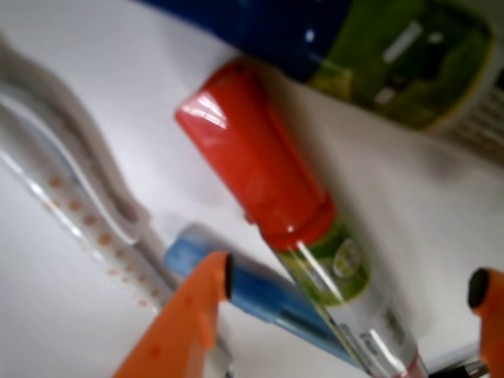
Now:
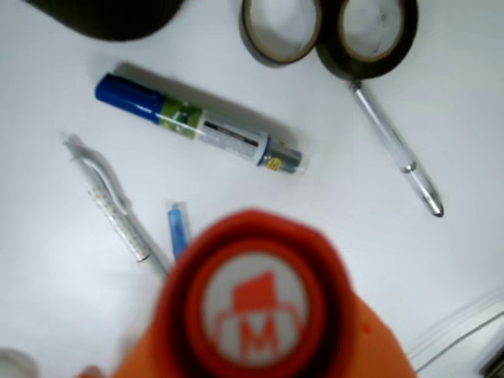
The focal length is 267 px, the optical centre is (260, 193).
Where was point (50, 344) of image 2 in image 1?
out of view
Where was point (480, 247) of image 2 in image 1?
out of view
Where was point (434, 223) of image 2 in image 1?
out of view
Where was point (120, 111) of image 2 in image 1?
out of view
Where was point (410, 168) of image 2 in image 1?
out of view
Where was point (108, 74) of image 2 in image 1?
moved
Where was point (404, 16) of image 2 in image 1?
out of view
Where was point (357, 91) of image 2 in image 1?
out of view
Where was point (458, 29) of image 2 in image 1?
out of view
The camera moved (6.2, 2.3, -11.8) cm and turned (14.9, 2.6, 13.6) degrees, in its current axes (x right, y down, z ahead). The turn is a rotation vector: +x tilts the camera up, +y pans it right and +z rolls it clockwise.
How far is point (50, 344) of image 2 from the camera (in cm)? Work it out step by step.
In image 1: out of view, so can't triangulate
Estimated depth ≈ 20.5 cm
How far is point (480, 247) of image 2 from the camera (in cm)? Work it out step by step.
In image 1: out of view, so can't triangulate
Estimated depth ≈ 25.9 cm
